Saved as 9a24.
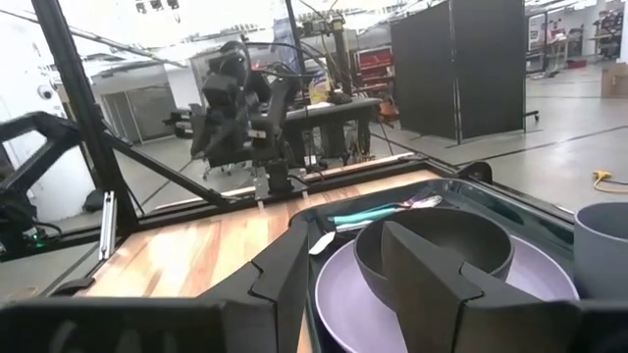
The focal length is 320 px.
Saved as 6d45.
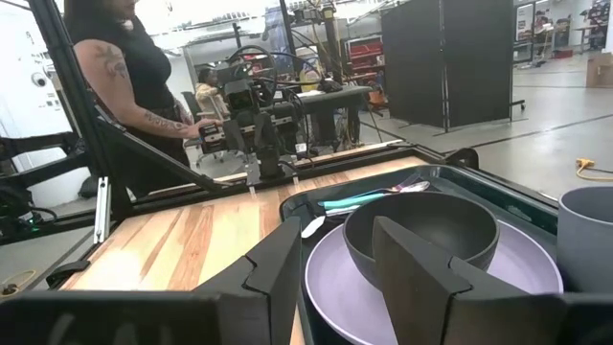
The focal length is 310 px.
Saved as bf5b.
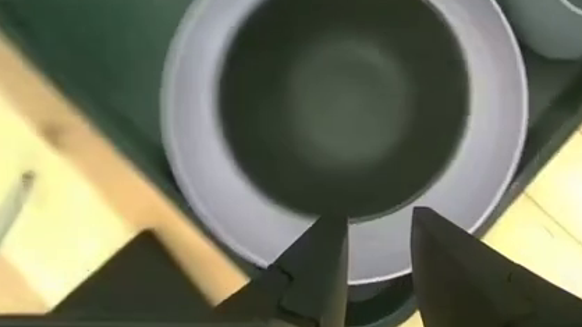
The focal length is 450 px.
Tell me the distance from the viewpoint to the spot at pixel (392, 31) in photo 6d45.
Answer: 15.2 feet.
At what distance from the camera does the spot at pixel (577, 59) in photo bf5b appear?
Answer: 1.0 feet.
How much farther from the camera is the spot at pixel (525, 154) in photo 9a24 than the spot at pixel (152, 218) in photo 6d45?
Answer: 9.6 feet.
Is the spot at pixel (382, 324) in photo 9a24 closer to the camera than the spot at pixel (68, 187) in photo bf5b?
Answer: Yep.
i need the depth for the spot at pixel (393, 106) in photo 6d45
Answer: 17.0 feet.
